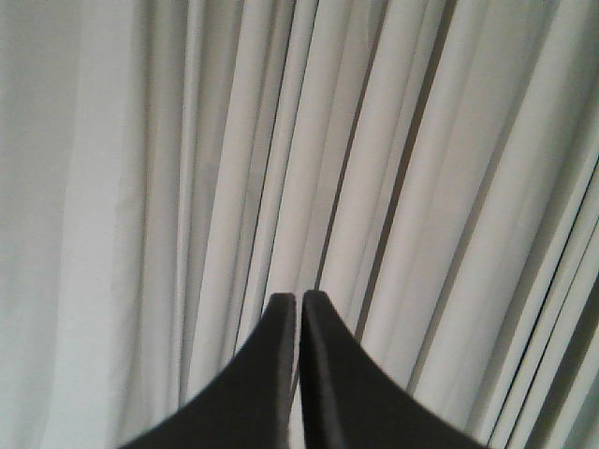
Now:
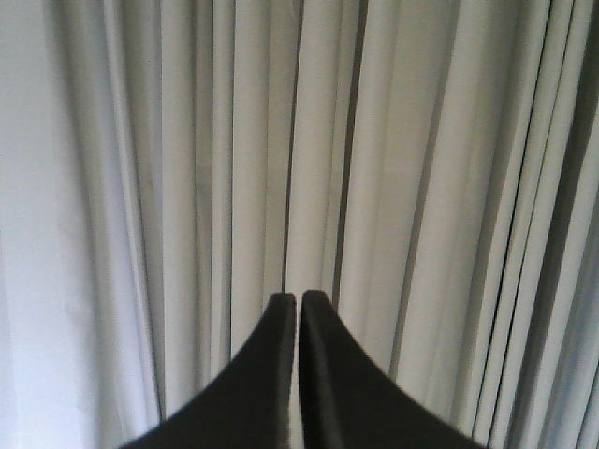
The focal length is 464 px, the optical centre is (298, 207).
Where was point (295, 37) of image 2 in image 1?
[369, 61]
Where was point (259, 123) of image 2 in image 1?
[319, 145]
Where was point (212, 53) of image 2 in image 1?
[283, 67]
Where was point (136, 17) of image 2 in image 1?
[212, 23]
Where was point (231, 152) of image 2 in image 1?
[287, 170]
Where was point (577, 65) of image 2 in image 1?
out of view
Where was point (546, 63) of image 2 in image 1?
out of view
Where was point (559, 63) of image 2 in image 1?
out of view
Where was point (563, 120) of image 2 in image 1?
out of view
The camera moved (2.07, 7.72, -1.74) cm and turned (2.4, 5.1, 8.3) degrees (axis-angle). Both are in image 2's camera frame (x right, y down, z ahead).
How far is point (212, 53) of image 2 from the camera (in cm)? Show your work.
In image 1: (283, 67)
Lens distortion: small
Without the rotation = (283, 67) rotated by (-2.4, -5.1, -8.3) degrees = (223, 93)
Shift in y = 93 - 53 = 40 px
Pixels from centre = 93 - 207 = -114 px
Depth = (focal length · move down - pixels from centre · move ahead) / shift = (464 · 7.72 - (-114) · (-1.74)) / 40 = (3582.08 - 198.36) / 40 = 3383.72 / 40 = 84.6 cm
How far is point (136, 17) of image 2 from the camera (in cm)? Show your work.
In image 1: (212, 23)
Lens distortion: small
Without the rotation = (212, 23) rotated by (-2.4, -5.1, -8.3) degrees = (145, 58)
Shift in y = 58 - 17 = 41 px
Pixels from centre = 58 - 207 = -149 px
Depth = (focal length · move down - pixels from centre · move ahead) / shift = (464 · 7.72 - (-149) · (-1.74)) / 41 = (3582.08 - 259.26) / 41 = 3322.82 / 41 = 81.0 cm
